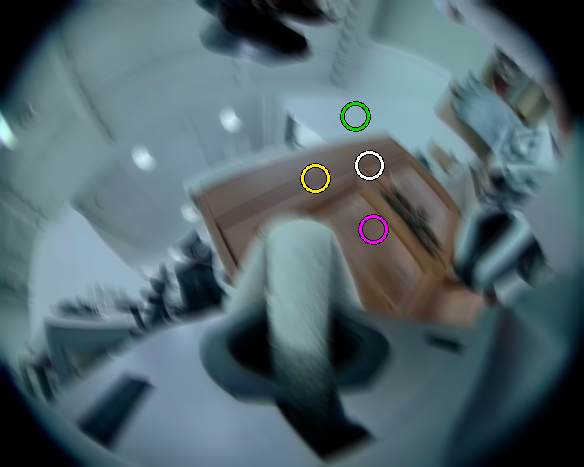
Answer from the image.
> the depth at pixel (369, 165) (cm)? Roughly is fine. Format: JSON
{"result_cm": 25}
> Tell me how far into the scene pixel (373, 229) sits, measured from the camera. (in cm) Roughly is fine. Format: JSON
{"result_cm": 19}
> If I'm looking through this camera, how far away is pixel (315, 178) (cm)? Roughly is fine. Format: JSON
{"result_cm": 21}
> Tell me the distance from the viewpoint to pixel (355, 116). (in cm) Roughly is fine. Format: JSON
{"result_cm": 220}
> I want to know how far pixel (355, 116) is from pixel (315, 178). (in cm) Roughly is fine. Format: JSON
{"result_cm": 330}
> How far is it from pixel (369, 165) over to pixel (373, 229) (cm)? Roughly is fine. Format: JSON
{"result_cm": 15}
